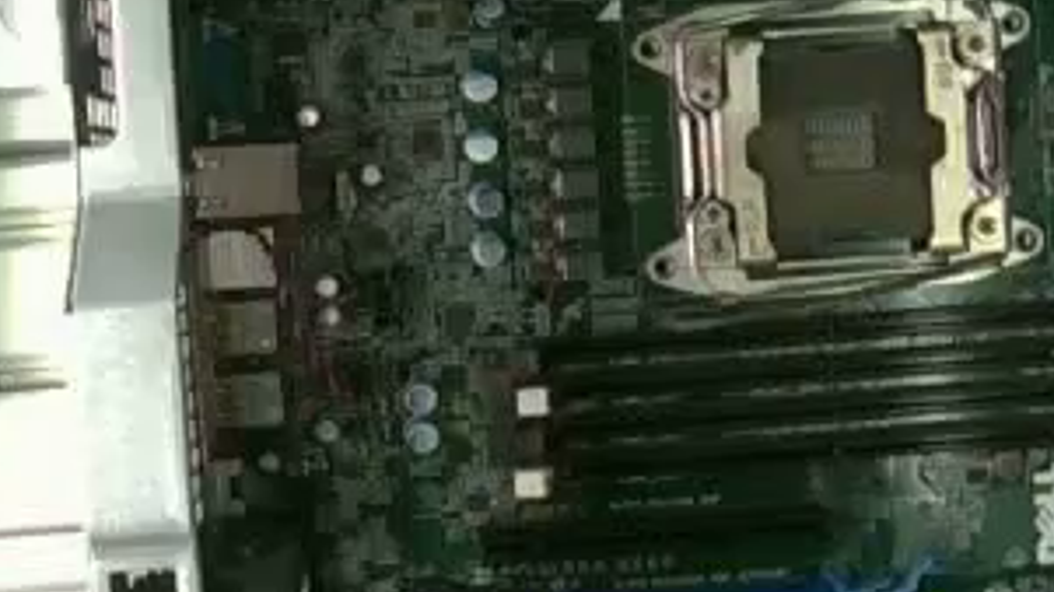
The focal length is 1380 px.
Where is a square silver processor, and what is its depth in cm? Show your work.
Location: (838, 117)
Endpoints: (677, 155), (1002, 135)
Size in the image = √((1002 − 677)² + (155 − 135)²) = 326 px
Actual size ≈ 8.4 cm
Depth = focal length × actual size ÷ size in the image = 1380 × 8.4 ÷ 326 = 35.6 cm
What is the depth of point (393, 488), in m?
0.355
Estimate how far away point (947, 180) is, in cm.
35.1
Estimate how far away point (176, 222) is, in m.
0.214
